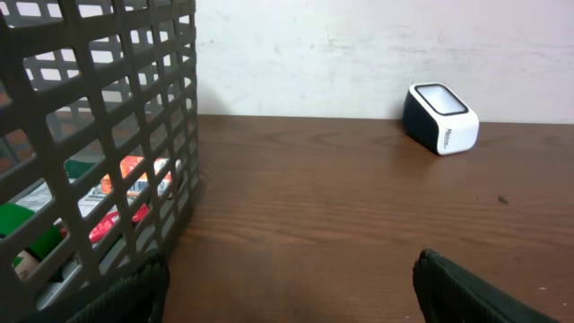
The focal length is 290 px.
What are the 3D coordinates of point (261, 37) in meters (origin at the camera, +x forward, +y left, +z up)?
(0.539, 0.051, 0.231)

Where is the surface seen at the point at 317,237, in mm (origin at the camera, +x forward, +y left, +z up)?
(328, -33, -85)

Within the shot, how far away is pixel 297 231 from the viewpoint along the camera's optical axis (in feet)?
1.10

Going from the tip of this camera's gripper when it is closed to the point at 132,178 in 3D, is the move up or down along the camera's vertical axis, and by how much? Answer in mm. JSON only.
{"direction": "up", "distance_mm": 23}

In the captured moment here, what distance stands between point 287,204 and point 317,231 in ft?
0.19

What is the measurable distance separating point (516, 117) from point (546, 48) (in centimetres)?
13.8

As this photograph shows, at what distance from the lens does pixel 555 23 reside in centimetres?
51.6

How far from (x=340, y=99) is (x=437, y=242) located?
35.5 cm

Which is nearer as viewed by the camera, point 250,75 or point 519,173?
point 519,173

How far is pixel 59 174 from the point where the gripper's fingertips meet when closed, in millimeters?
110

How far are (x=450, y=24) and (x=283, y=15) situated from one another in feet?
0.98

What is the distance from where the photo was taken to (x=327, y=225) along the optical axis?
0.34 meters

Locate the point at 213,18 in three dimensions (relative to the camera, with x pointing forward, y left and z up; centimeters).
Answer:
(52.5, 13.7, 26.0)

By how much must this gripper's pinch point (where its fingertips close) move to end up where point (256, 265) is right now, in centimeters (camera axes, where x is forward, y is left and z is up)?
(20.0, 3.1, -7.1)

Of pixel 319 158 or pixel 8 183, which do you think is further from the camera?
pixel 319 158

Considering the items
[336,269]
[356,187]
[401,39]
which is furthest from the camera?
[401,39]

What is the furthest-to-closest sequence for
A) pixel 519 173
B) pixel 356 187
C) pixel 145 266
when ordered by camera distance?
pixel 519 173, pixel 356 187, pixel 145 266

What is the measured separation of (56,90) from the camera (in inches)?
4.74

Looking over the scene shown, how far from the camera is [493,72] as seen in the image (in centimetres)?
56.2

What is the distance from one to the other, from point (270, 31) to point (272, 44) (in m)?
0.02

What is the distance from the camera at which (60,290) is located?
0.460ft

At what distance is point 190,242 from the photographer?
1.043 feet

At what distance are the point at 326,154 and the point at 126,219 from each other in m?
0.34

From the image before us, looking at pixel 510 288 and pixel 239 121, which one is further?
pixel 239 121

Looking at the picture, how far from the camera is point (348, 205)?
37.5 centimetres

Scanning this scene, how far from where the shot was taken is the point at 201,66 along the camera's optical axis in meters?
0.57

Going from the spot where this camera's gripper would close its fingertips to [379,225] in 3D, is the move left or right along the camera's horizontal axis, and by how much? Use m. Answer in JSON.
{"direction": "right", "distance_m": 0.109}
